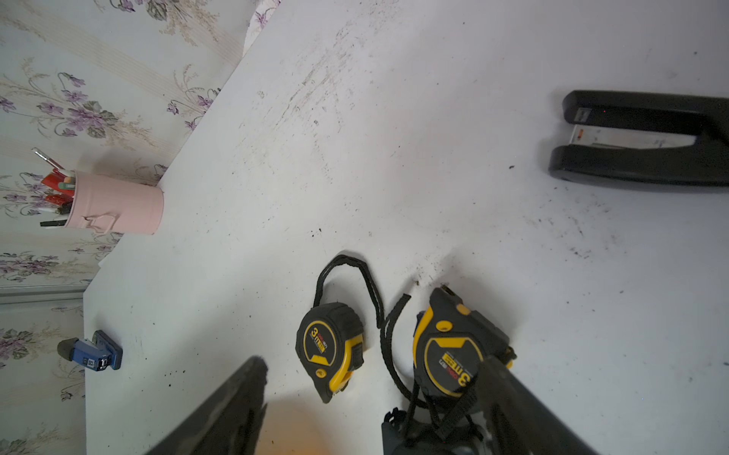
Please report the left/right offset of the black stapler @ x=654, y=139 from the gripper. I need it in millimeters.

From here, 158 millimeters right.

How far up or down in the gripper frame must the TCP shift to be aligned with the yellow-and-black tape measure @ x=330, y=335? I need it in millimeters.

It's 89 millimeters down in the gripper's frame.

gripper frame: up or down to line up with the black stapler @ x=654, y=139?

The gripper should go up.

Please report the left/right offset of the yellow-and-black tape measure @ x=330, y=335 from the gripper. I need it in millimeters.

From here, 33 millimeters left.

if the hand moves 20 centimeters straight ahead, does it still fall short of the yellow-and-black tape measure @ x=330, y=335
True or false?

False.

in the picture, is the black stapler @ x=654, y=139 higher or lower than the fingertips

The black stapler @ x=654, y=139 is higher in the picture.

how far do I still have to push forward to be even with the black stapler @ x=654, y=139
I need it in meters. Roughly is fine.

Roughly 0.09 meters ahead of the tips.

